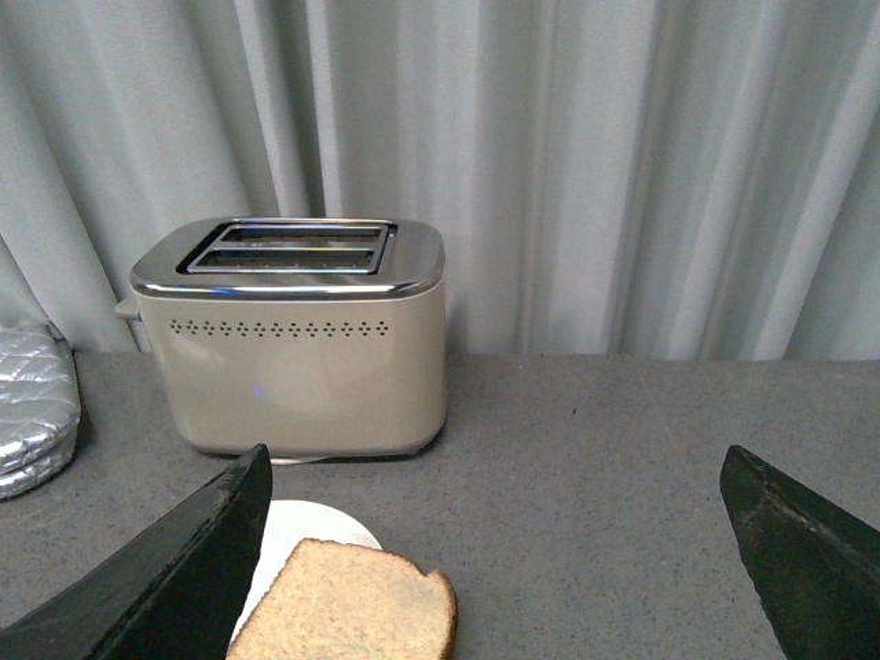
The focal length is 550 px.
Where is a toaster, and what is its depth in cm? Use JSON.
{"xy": [294, 329], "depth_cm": 41.9}
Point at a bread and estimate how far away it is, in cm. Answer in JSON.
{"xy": [340, 601], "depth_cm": 36.0}
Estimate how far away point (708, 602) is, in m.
0.38
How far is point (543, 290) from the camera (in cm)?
66.6
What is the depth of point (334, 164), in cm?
56.0
